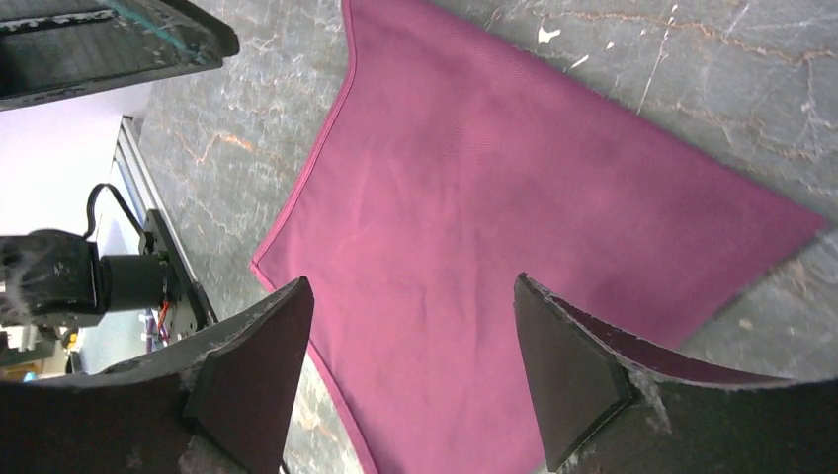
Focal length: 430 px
**Measured only along the gripper's pointing direction, how far away from the fingertips is the cloth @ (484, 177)? No need to be exact. Say it as you would aloud.**
eighty millimetres

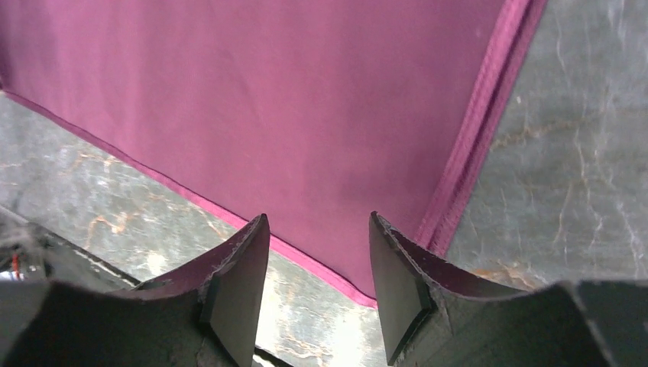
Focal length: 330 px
**Measured only along the gripper's pointing direction, how far away from the fingertips is the cloth @ (306, 111)? No need to be exact. Say it as you would aloud.**
sixty-three millimetres

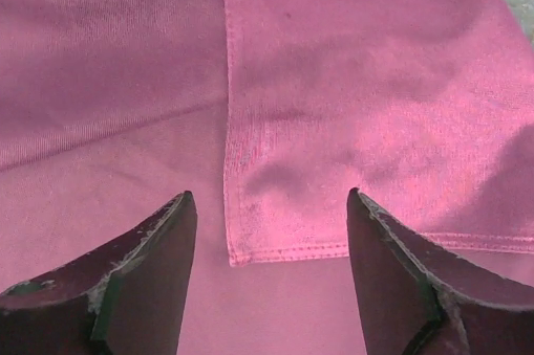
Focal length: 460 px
**Measured only along the gripper's pointing direction, how far away from the fingertips is the cloth @ (50, 100)? No need to be exact. Say it as you would aloud.**
forty-five millimetres

